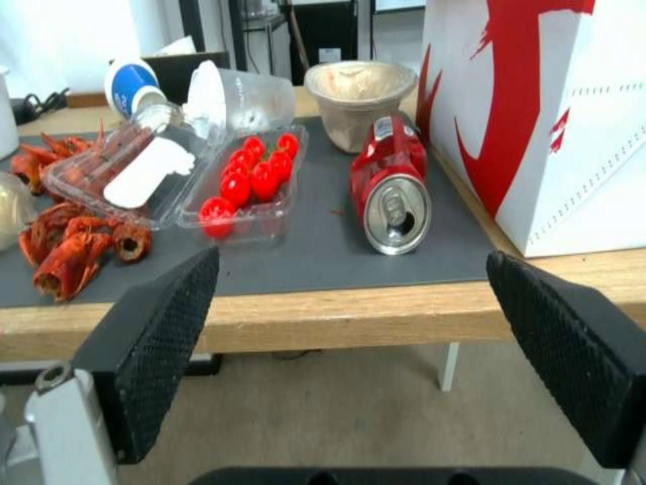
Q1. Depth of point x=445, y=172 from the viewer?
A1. 38.4 cm

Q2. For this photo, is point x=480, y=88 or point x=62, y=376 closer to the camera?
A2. point x=62, y=376

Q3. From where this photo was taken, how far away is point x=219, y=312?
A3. 23.7 cm

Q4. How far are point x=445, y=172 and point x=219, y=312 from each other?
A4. 28.2 cm

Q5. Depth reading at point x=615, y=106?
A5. 21.2 cm

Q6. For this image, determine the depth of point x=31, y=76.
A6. 79.0 cm

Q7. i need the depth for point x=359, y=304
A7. 23.4 cm

